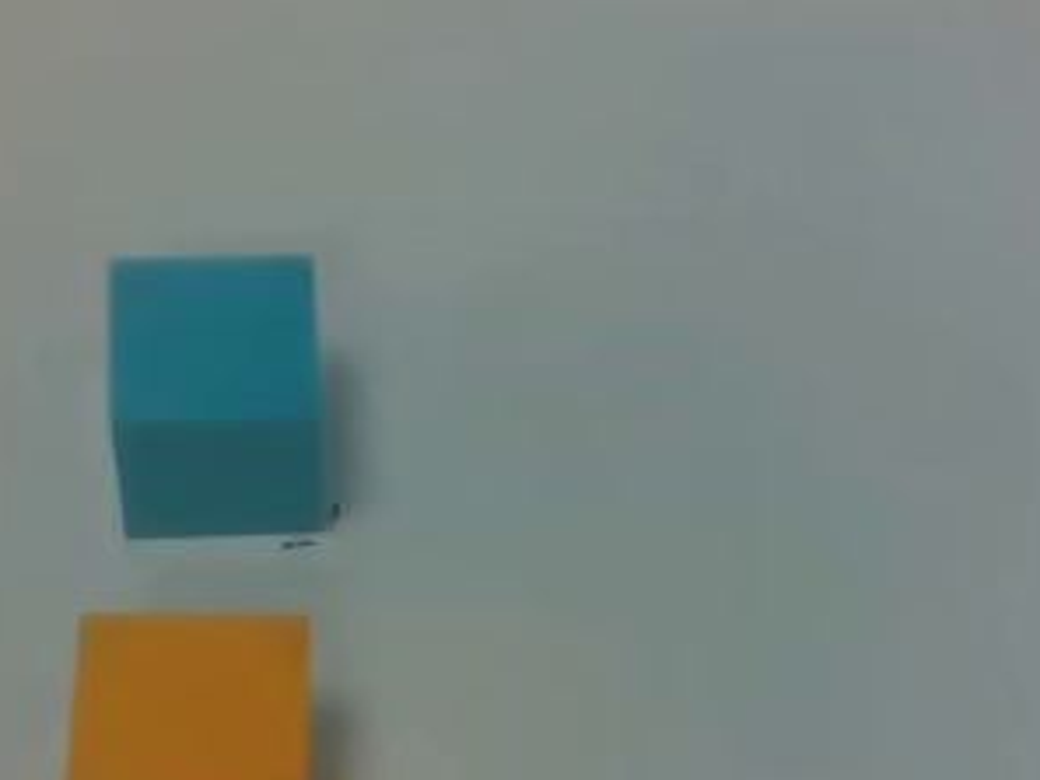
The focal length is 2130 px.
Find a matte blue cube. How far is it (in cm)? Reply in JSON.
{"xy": [211, 341], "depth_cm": 41.4}
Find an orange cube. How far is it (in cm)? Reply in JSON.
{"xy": [190, 746], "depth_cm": 36.2}
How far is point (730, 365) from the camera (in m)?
0.473
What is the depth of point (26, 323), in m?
0.467
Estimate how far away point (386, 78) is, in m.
0.519
